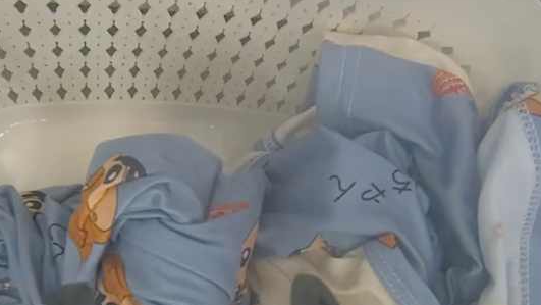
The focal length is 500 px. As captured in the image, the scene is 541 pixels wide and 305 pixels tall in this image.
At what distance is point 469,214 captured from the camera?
0.193 meters

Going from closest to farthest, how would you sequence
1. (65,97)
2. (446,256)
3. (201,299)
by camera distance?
(201,299)
(446,256)
(65,97)

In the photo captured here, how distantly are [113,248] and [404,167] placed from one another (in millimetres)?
116

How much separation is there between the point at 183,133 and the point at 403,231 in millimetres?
128

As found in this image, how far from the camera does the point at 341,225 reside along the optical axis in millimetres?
199

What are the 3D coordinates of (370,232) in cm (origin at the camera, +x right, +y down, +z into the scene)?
(3.7, 3.0, 19.6)

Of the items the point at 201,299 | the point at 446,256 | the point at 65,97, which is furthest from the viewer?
the point at 65,97

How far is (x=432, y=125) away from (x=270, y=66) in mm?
79

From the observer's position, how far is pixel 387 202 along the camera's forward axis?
198 millimetres

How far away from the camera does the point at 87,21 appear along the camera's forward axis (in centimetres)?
20.1

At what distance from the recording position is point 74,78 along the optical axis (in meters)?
0.231

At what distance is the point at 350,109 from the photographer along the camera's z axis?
0.220 m

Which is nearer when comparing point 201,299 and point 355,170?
point 201,299

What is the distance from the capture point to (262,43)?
233 mm

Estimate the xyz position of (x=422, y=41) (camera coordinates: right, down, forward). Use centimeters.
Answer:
(6.3, -4.7, 22.8)

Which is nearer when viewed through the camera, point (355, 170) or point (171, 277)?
point (171, 277)

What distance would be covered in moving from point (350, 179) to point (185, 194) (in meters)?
0.068

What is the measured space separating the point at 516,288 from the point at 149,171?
142mm

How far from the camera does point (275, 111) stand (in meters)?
0.266

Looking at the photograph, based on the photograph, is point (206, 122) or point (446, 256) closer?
point (446, 256)

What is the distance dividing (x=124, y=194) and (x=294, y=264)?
0.085 meters

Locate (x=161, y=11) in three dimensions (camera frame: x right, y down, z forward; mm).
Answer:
(-45, -57, 207)

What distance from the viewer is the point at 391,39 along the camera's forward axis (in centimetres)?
22.9
